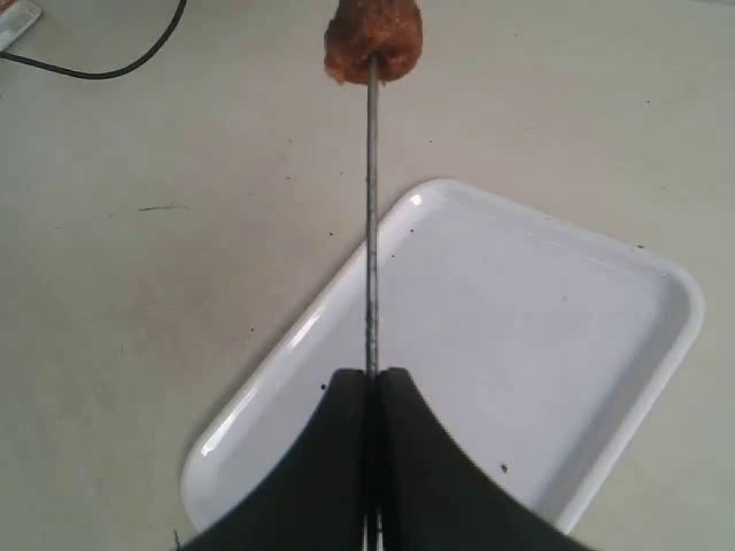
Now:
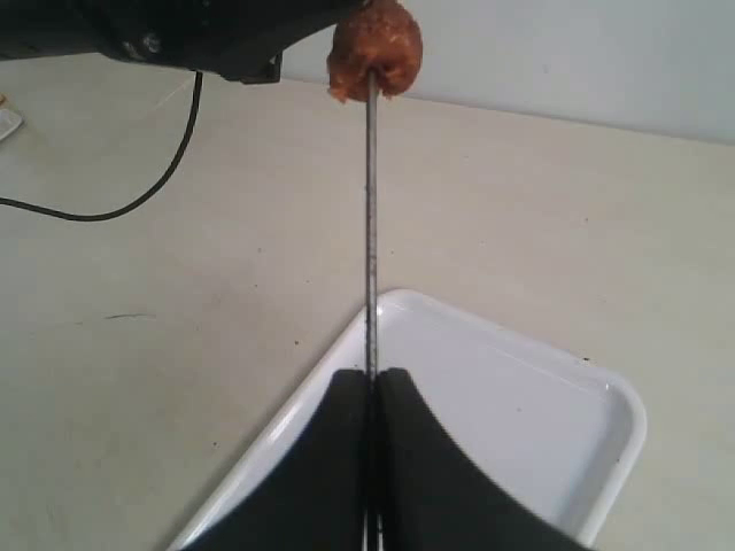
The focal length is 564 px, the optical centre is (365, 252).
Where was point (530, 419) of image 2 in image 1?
[575, 308]
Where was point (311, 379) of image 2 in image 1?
[347, 269]
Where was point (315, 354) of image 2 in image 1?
[350, 245]
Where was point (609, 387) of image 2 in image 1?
[664, 276]
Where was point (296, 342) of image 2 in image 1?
[331, 233]
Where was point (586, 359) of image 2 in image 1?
[640, 247]
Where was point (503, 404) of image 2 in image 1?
[547, 294]
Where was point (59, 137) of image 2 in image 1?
[79, 27]
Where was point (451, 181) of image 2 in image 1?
[497, 63]
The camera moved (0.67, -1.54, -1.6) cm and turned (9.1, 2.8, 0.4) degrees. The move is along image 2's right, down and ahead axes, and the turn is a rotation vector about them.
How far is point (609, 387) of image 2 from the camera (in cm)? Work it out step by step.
Same point in image 1: (664, 276)
Lens distortion: small
Without the rotation = (664, 276) rotated by (-9.1, -2.8, -0.4) degrees = (635, 363)
Disparity in x = 635 - 609 = 26 px
Pixels from centre = 635 - 365 = 270 px
Depth = (focal length * move right - pixels from centre * move ahead) / disparity = (564 * 0.67 - 270 * (-1.6)) / 26 = (377.88 - (-432)) / 26 = 809.88 / 26 = 31.1 cm
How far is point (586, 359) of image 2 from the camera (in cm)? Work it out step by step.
Same point in image 1: (640, 247)
Lens distortion: small
Without the rotation = (640, 247) rotated by (-9.1, -2.8, -0.4) degrees = (610, 335)
Disparity in x = 610 - 586 = 24 px
Pixels from centre = 610 - 365 = 245 px
Depth = (focal length * move right - pixels from centre * move ahead) / disparity = (564 * 0.67 - 245 * (-1.6)) / 24 = (377.88 - (-392)) / 24 = 769.88 / 24 = 32.1 cm
